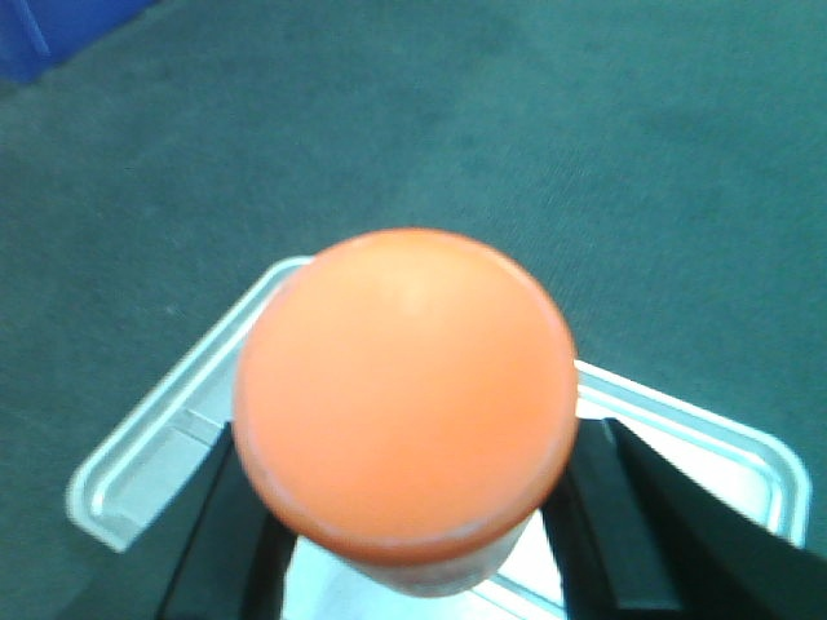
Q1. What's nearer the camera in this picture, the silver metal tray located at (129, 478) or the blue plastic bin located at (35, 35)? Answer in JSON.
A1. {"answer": "silver metal tray"}

